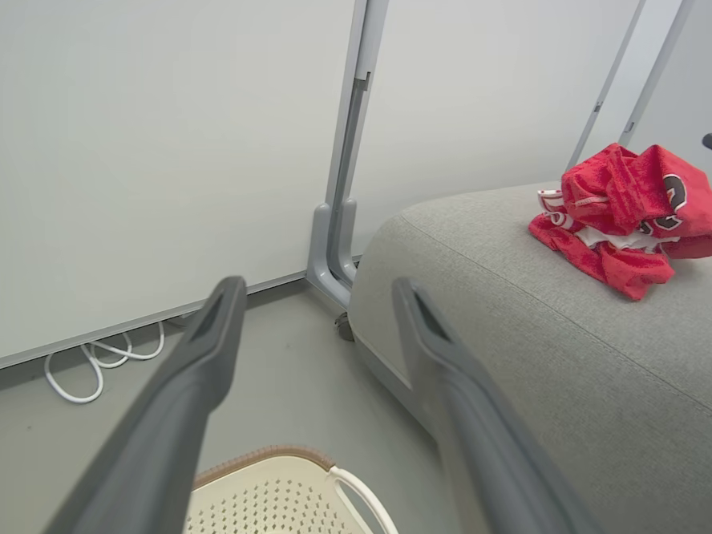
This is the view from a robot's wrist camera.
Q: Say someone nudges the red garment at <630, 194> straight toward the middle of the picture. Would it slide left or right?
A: Left.
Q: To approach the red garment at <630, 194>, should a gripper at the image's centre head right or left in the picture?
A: Right.
